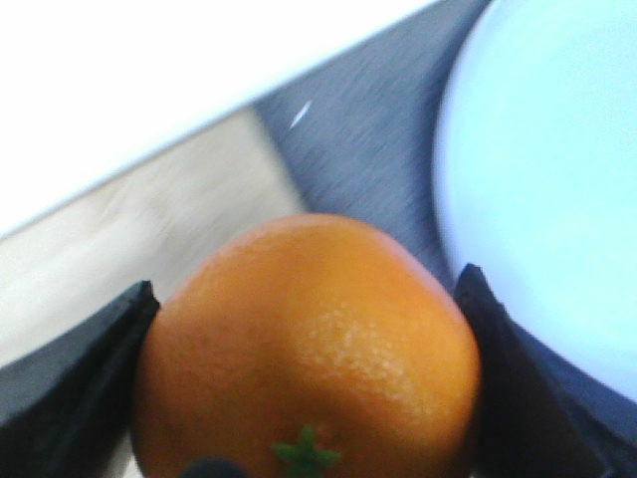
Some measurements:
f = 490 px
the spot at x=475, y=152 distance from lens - 22.7 cm
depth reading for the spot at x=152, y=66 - 22.3 cm
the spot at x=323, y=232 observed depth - 9.9 cm
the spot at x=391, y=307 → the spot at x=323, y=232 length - 2.2 cm
